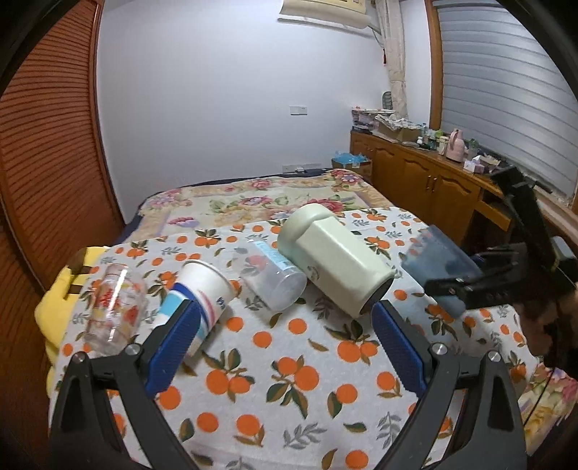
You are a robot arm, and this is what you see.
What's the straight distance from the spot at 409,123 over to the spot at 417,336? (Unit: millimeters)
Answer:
2115 mm.
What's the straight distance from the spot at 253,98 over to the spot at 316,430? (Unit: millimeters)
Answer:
2188 mm.
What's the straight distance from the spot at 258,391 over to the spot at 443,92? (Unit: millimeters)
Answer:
2327 mm.
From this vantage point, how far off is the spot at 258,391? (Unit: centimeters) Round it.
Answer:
17 cm.
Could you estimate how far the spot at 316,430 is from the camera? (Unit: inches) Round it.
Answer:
5 in.
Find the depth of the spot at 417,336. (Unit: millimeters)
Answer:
75 mm.
